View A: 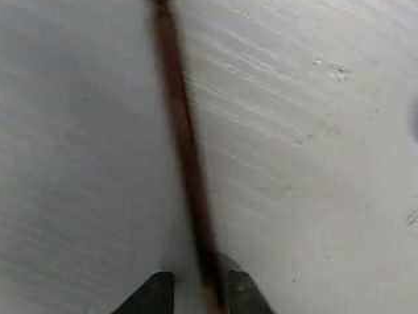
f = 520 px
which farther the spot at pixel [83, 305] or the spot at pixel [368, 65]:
the spot at pixel [83, 305]
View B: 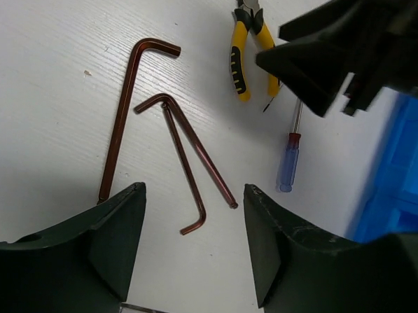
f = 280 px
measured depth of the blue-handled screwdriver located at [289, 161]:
0.343 meters
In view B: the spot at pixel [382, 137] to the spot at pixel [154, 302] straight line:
0.386 meters
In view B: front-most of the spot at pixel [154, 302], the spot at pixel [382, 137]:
the spot at pixel [154, 302]
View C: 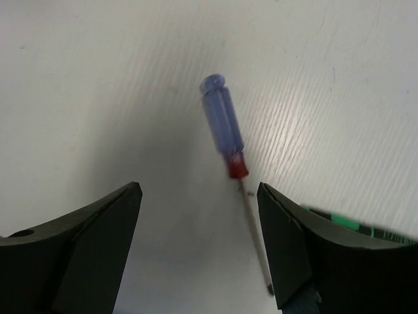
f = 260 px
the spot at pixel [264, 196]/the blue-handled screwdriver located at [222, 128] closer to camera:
the spot at pixel [264, 196]
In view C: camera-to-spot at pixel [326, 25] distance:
0.178 meters
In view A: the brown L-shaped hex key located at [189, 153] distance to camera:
0.131 meters
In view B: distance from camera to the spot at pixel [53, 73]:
0.247 meters
